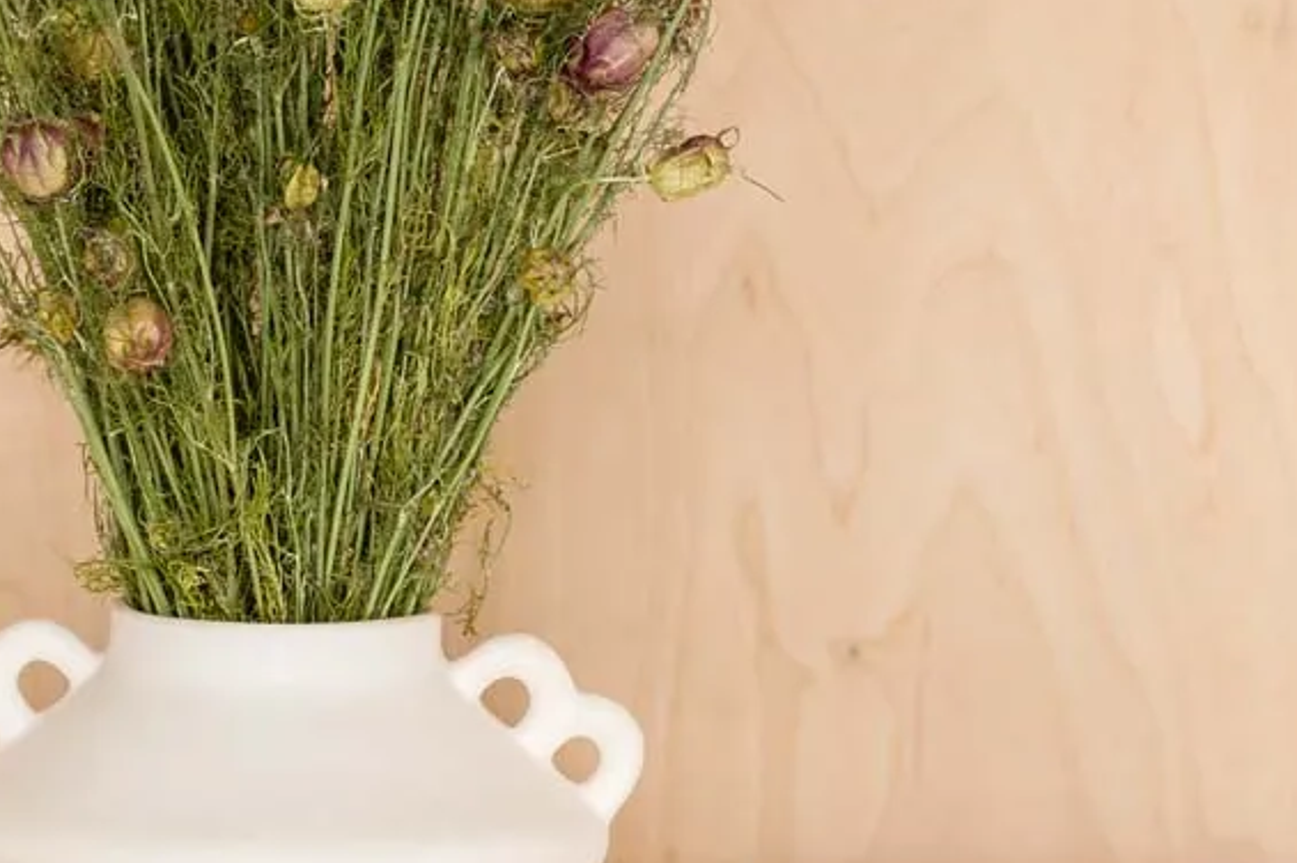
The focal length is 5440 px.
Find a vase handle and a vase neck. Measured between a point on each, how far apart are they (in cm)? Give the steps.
Vase handle: pixel (558, 714), depth ≈ 156.6 cm
Vase neck: pixel (274, 652), depth ≈ 150.1 cm
Offset across the image ≈ 8.6 cm
Depth offset = 156.6 - 150.1 = 6.5 cm
Total distance = sqrt(offset across the image^2 + depth offset^2) = sqrt(8.6^2 + 6.5^2) = 10.8 cm
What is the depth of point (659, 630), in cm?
183.1
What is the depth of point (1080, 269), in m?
1.823
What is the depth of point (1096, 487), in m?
1.824
